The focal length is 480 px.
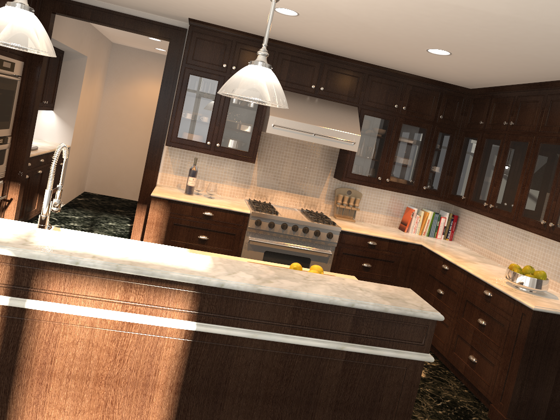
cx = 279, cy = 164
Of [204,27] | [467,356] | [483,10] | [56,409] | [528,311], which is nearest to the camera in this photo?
[56,409]

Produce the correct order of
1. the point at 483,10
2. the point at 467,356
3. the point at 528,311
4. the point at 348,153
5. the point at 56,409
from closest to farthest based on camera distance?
1. the point at 56,409
2. the point at 483,10
3. the point at 528,311
4. the point at 467,356
5. the point at 348,153

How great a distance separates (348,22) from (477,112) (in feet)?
7.29

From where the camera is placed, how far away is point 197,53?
471 cm

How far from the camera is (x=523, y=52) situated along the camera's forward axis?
131 inches

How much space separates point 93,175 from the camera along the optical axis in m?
8.33

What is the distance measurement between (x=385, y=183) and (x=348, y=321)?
10.8ft

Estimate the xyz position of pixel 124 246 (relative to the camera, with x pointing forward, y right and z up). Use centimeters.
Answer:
(204, -65, -35)

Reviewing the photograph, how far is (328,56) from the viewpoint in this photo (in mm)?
4916

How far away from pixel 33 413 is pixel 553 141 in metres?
3.90

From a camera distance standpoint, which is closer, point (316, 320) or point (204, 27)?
point (316, 320)

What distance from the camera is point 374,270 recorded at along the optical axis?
491cm

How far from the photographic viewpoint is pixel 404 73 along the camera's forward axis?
5.06 m

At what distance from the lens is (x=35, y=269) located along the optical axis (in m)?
1.76

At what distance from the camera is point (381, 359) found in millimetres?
2030

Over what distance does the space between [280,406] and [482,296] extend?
2.49 m

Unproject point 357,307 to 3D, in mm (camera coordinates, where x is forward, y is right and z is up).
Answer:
(1969, 318, -582)

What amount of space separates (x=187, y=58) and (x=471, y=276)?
10.7 feet

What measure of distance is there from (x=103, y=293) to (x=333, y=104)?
11.6ft

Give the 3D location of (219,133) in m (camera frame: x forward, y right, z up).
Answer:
(4.81, -0.60, 0.31)

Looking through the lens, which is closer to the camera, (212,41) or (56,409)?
(56,409)

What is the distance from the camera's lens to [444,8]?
277 cm
